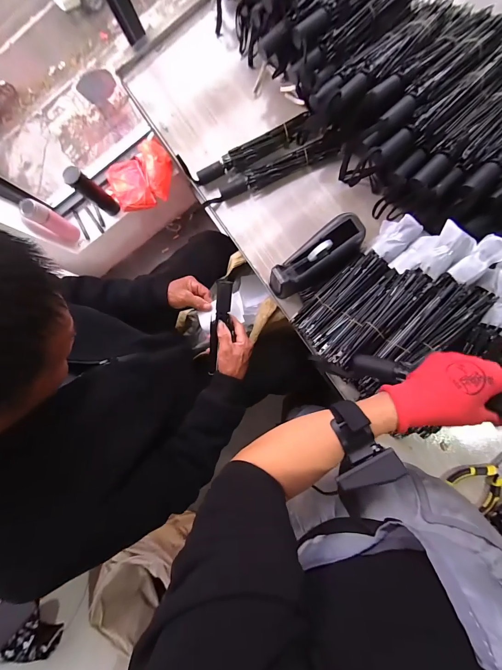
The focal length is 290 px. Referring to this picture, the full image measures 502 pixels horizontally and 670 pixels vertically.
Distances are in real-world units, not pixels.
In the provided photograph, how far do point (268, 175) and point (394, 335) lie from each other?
435 millimetres

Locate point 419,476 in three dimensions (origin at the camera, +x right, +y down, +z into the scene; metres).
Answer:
(0.225, 0.188, 0.393)

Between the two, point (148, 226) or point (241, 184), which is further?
point (148, 226)

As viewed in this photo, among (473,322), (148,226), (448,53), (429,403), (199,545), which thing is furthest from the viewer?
(148,226)

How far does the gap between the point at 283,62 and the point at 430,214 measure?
44.2 centimetres

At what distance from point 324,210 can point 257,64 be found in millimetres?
374

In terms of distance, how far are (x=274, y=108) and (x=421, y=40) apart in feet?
1.06

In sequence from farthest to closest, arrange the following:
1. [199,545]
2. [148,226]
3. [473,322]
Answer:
[148,226] → [473,322] → [199,545]

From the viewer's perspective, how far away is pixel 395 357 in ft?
1.59

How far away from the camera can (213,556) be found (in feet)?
0.71

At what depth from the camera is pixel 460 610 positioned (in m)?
0.18

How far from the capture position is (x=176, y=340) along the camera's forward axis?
64.5cm

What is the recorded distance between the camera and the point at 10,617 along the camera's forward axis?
2.443ft

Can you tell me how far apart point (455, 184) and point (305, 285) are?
0.32m

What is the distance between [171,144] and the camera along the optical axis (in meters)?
0.72

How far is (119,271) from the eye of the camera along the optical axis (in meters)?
1.35

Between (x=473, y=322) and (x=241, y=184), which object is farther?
(x=241, y=184)

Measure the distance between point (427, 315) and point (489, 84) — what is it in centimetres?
43.1

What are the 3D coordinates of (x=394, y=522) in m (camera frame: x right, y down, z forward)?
(0.125, 0.163, 0.256)

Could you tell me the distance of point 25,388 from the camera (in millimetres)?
235

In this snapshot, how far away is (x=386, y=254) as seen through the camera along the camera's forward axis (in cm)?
53.2

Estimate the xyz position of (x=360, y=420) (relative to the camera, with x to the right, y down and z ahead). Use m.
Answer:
(0.113, 0.088, 0.303)

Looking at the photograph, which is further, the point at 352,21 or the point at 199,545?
the point at 352,21
